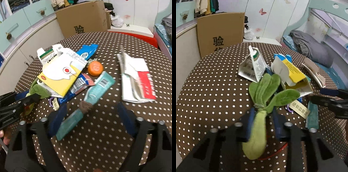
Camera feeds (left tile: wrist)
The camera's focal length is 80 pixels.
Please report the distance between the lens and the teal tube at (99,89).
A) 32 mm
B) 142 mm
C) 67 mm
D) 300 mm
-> B
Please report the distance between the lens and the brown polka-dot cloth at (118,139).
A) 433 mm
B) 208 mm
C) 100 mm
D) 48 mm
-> C
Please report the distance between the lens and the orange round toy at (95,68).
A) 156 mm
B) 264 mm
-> A
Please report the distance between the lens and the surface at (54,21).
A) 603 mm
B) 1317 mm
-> A
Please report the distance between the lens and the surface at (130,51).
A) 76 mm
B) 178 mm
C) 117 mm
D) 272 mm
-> B
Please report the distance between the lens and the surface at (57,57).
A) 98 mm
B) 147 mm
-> B
